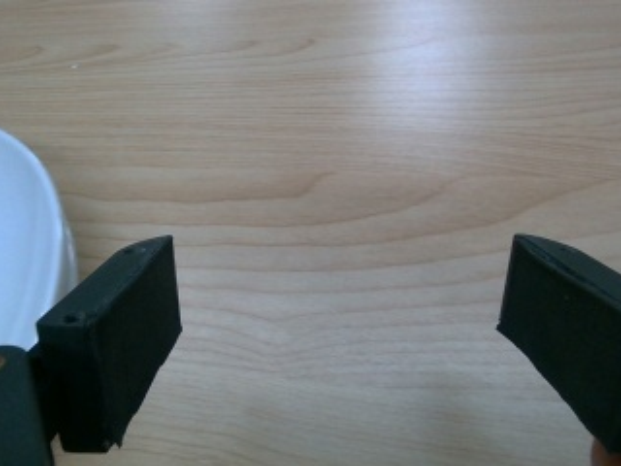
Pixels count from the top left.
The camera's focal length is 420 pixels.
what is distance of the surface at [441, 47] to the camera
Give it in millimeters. About 218 millimeters from the camera.
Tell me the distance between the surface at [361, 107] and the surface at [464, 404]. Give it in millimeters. Somewhere around 134 millimeters.
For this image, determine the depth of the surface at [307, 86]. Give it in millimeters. It's 211 millimeters away.
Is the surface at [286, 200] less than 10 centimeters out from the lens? No
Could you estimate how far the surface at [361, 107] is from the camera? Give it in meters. Roughly 0.199 meters.
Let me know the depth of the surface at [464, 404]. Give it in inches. The depth is 4.9 inches.
